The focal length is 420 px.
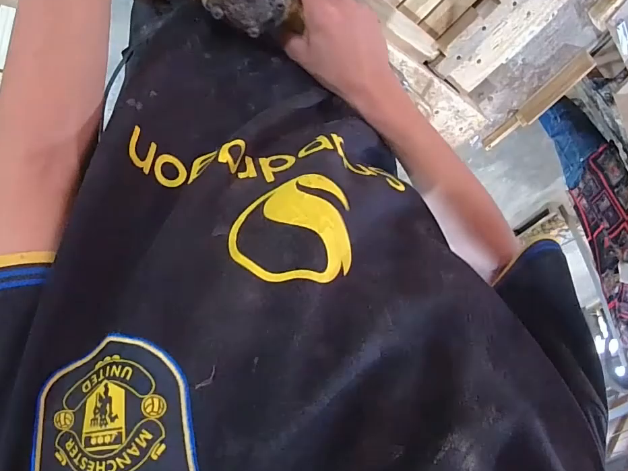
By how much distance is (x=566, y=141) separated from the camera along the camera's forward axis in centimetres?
119.5

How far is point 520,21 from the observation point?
55.3cm

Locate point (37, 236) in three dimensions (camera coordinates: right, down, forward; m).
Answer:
(-0.136, 0.004, 0.174)

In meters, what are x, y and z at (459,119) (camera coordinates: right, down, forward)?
(0.280, -0.208, 0.725)

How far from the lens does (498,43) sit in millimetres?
587

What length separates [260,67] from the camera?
341 millimetres

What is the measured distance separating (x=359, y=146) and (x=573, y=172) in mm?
1190

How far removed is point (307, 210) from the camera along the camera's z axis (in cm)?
20.8

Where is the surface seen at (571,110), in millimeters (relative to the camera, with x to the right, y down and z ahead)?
(905, -384, 1181)

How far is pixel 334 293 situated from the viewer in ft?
0.60

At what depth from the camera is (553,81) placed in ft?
2.38

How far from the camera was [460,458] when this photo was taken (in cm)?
14.7

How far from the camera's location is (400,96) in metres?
0.35

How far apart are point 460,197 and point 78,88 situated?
340 mm
